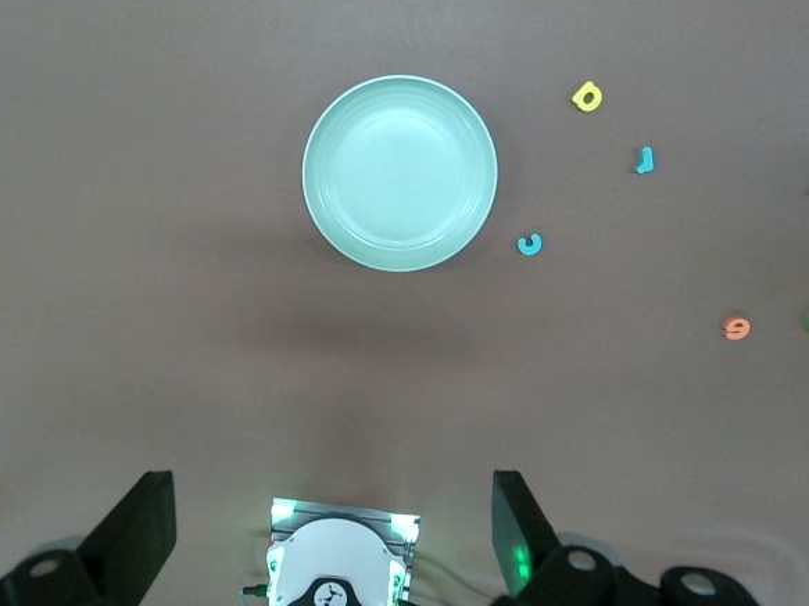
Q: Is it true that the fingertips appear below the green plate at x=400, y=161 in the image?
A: yes
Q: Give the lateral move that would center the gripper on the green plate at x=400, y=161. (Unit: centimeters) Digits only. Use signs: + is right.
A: 4.2
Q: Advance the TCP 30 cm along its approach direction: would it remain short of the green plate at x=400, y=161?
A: yes
